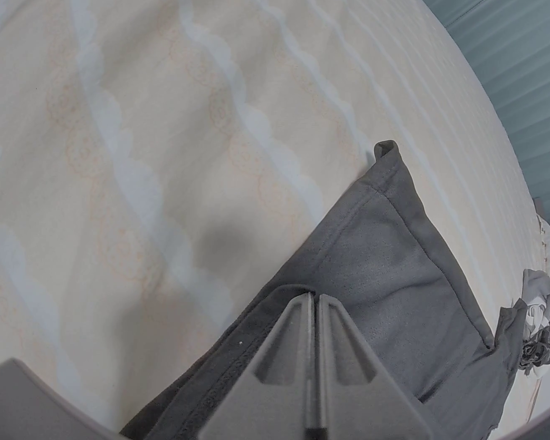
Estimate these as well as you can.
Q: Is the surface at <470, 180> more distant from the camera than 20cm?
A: Yes.
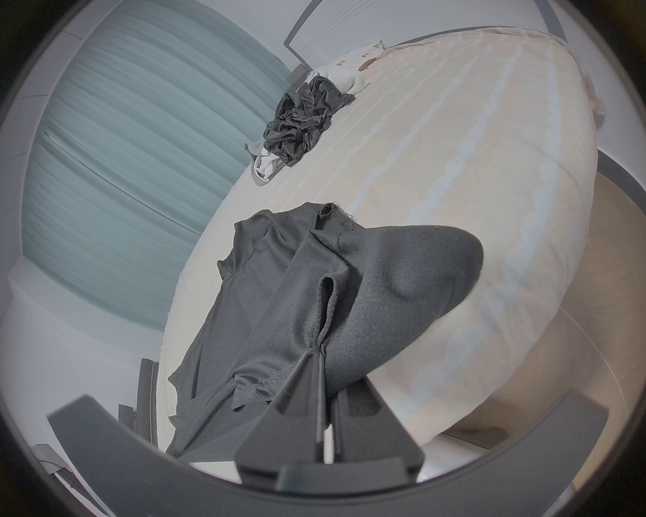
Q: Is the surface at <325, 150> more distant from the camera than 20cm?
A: Yes.
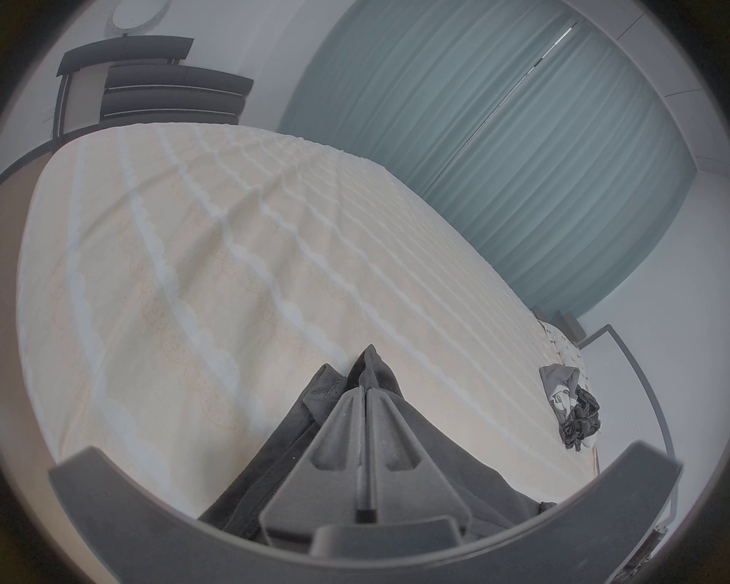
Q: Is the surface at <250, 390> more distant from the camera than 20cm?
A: No.
